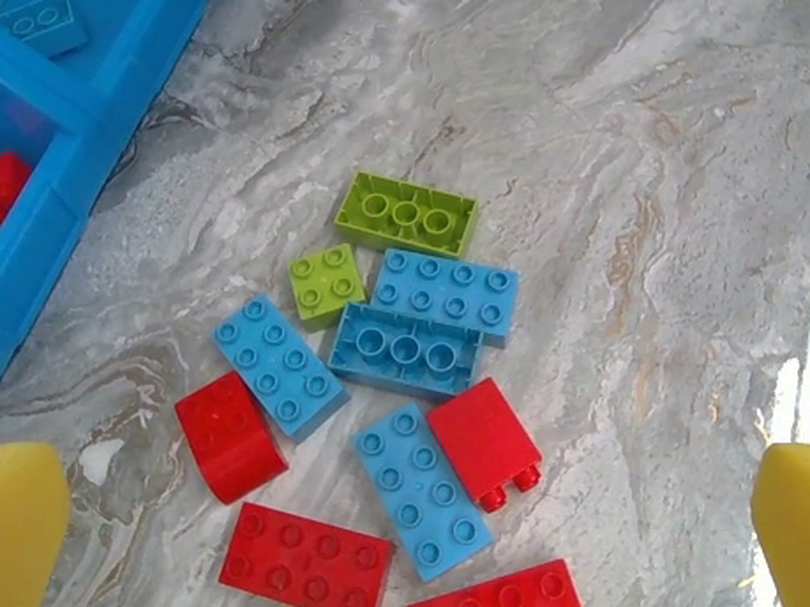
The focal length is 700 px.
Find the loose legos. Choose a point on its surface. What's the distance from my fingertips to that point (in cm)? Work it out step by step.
Where the fingertips would meet: at (406, 483), depth: about 9.3 cm
Loose legos: at (415, 355), depth: about 30.3 cm
Ahead = object depth - fingertip depth = 30.3 - 9.3 = 21.0 cm
Right of the fingertips: about 0.7 cm
Down from the fingertips: about 2.3 cm
Total distance = sqrt(ahead^2 + right^2 + down^2) = sqrt(21.0^2 + 0.7^2 + 2.3^2) = 21.1 cm
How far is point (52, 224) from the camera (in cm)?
33.6
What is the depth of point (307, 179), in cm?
37.9
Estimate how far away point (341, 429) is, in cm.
31.3
